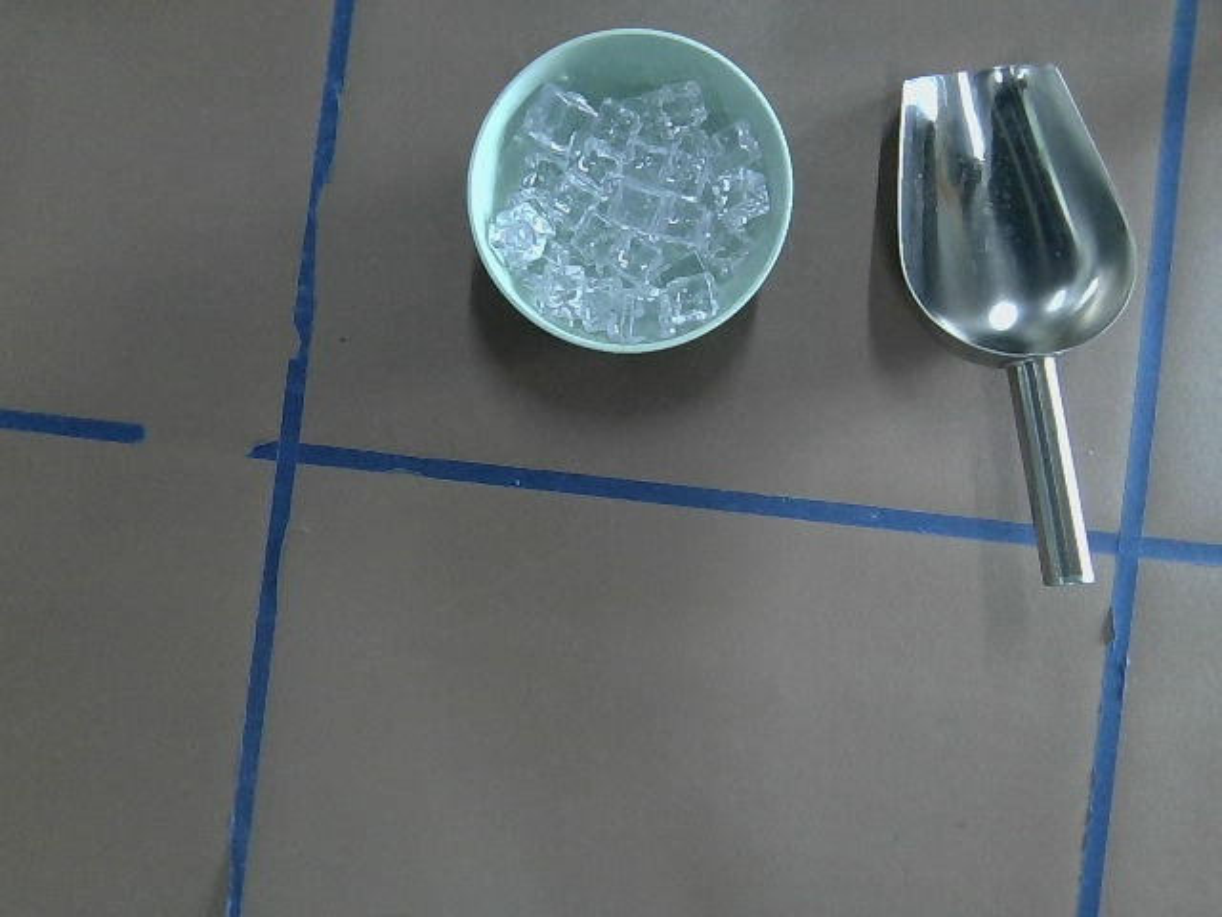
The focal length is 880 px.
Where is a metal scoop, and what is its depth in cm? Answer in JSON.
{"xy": [1016, 239], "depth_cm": 39.5}
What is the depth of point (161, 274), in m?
0.433
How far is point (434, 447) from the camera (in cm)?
42.7
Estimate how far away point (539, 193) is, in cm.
39.0
